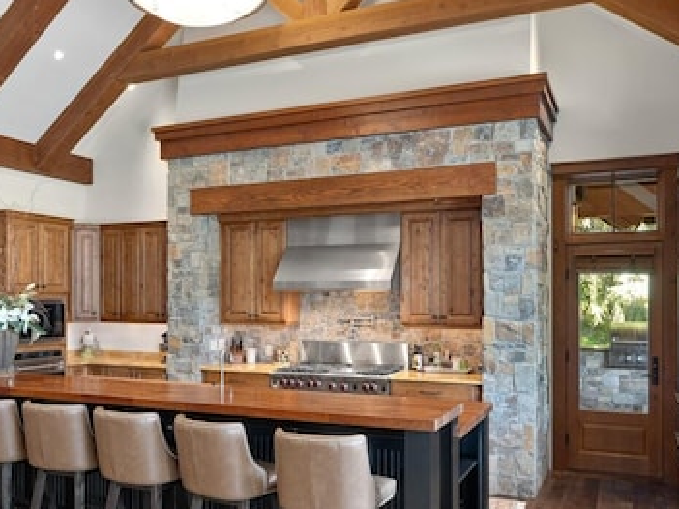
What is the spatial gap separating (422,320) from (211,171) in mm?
2546

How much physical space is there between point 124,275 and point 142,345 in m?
0.87

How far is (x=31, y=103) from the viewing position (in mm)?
7465

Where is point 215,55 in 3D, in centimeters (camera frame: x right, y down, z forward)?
(-121, -195, 678)

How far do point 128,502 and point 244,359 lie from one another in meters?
2.62

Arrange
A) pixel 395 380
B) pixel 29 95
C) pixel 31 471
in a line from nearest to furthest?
pixel 31 471 → pixel 395 380 → pixel 29 95

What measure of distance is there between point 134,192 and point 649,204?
5.68 metres

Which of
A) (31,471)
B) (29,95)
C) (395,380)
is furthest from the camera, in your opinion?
(29,95)

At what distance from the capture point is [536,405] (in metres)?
5.79

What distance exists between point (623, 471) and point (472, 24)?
4152 millimetres

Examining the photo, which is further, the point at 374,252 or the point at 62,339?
the point at 62,339

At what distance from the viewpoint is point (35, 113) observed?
763 cm

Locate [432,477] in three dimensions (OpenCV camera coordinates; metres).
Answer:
(0.43, 1.04, 3.35)

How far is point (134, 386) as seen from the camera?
453cm

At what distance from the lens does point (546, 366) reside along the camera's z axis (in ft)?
21.2

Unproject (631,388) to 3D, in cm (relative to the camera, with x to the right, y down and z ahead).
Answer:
(260, 119, 649)

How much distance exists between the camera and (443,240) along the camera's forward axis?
21.1 ft

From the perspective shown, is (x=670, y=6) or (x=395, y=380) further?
(x=395, y=380)

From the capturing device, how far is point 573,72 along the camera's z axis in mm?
6495

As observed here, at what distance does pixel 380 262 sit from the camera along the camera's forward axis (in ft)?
21.3

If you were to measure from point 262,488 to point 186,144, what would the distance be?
4.41 metres

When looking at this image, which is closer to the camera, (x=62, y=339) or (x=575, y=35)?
(x=575, y=35)

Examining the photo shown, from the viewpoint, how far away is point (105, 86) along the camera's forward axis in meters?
7.69
